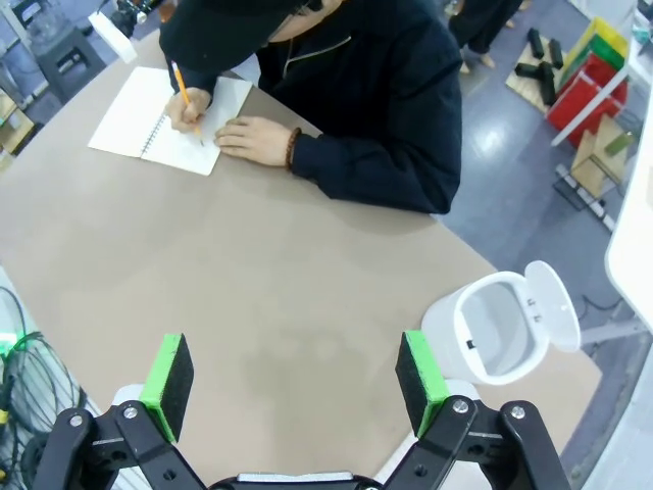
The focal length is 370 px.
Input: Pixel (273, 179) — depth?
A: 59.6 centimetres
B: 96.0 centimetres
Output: A
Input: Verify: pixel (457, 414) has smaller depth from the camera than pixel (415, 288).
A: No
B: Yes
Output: B
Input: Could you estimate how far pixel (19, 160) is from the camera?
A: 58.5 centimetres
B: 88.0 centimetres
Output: A
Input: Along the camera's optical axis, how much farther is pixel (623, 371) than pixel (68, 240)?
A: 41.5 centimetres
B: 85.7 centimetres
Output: B
